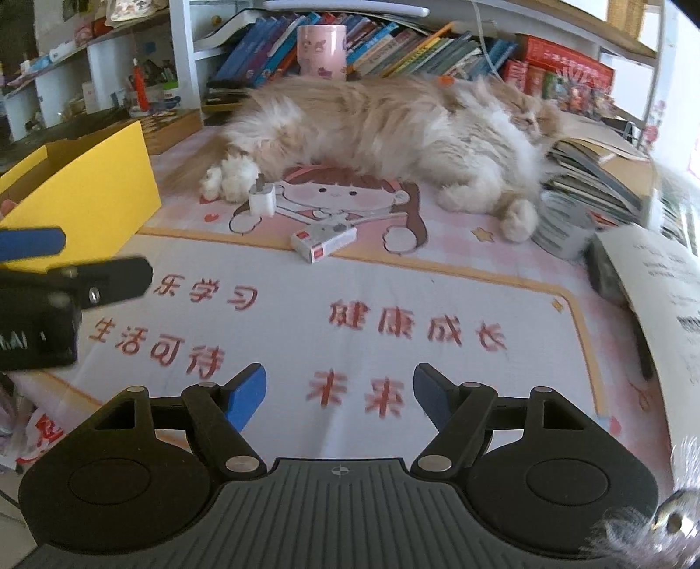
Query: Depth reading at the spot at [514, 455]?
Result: 5.4 cm
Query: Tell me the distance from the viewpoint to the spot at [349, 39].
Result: 48.9 cm
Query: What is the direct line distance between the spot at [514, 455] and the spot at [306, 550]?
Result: 4.5 cm
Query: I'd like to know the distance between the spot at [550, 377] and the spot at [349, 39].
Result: 63.2 cm
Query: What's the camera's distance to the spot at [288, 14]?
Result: 47.9 cm
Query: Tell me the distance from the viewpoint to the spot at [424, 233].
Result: 32.0 cm
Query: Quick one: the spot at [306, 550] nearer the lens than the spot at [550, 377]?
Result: yes
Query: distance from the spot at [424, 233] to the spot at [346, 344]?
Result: 15.6 cm
